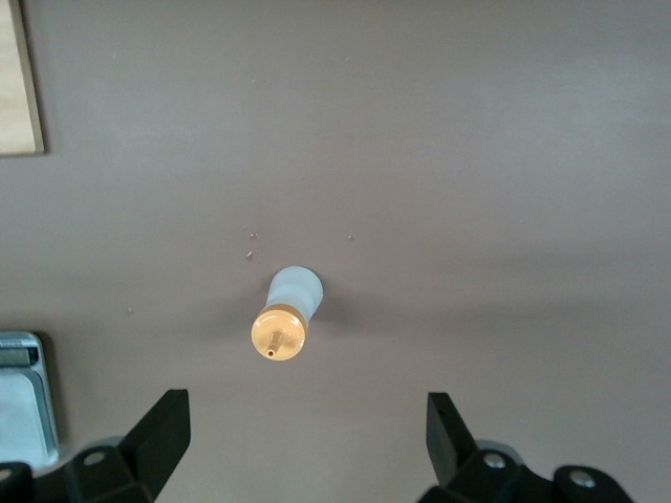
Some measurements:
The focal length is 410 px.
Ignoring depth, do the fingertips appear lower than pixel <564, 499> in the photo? no
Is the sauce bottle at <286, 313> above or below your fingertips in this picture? above
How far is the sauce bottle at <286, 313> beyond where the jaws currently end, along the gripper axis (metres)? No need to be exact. 0.23 m
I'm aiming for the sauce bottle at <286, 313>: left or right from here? left
